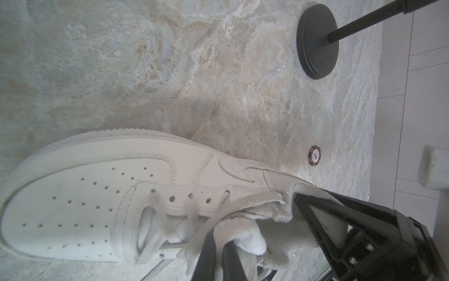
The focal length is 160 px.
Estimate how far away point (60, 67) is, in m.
0.122
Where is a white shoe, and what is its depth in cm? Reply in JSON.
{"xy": [117, 195], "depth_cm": 11.2}
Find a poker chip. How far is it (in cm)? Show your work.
Location: (315, 151)
Edges: (314, 145), (314, 165)
Span in the image = 165 - 145 = 20 px
Actual span ~ 3.9 cm
Distance = focal length * actual span / span in the image = 160 * 3.9 / 20 = 31.2 cm
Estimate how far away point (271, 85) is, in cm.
23.9
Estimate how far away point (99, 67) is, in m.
0.134
